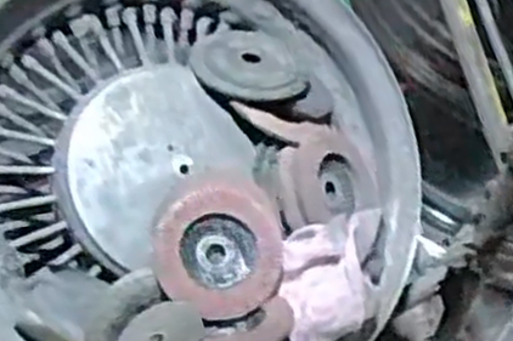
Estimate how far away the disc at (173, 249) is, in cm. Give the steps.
Opposite edges: (216, 171), (216, 322)
Physical span ~ 11.3 cm
Span in pixels = 322 - 171 = 151 px
Focal length ~ 930 px
Distance = focal length * physical span / span in pixels = 930 * 11.3 / 151 = 69.6 cm
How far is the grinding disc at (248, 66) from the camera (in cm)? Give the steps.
Opposite edges: (189, 64), (307, 73)
Physical span ~ 9.6 cm
Span in pixels = sqrt((307 - 189)**2 + (73 - 64)**2) = 118 px
Distance = focal length * physical span / span in pixels = 930 * 9.6 / 118 = 75.7 cm
